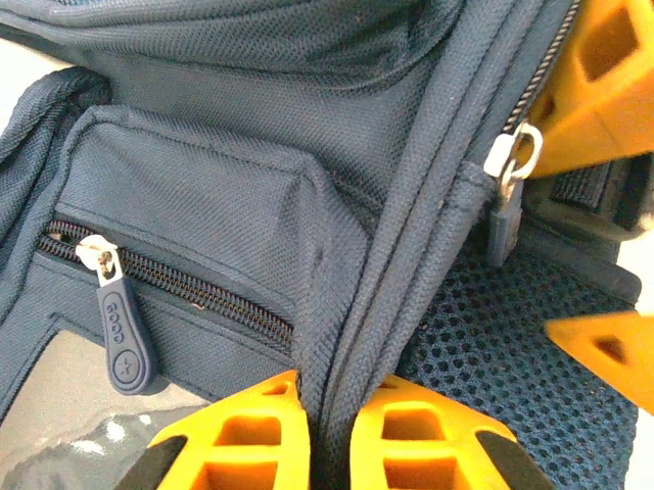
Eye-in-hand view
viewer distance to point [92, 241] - 0.103 metres.
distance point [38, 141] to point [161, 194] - 0.044 metres.
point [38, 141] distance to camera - 0.109 metres.
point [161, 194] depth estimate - 0.098 metres.
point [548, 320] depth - 0.093 metres.
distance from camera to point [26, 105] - 0.108 metres.
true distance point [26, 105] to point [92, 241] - 0.044 metres.
